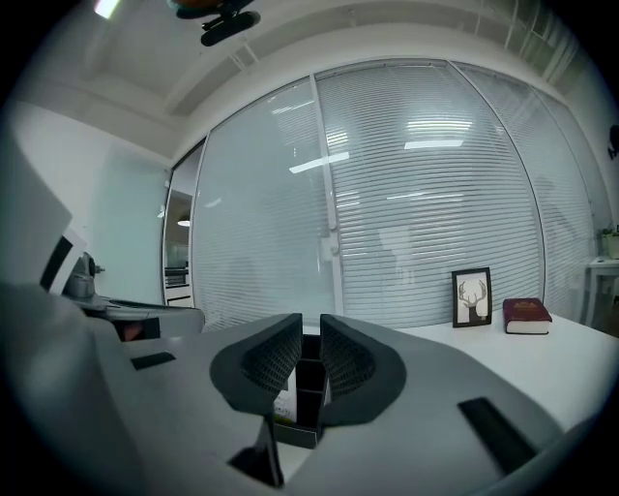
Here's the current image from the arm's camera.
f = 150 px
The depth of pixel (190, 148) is 121.8 cm.
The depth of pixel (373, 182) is 56.3 cm.
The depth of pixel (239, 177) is 83.2 cm.
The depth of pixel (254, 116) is 86.2 cm.
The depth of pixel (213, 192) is 92.2 cm.
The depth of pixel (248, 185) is 79.7 cm.
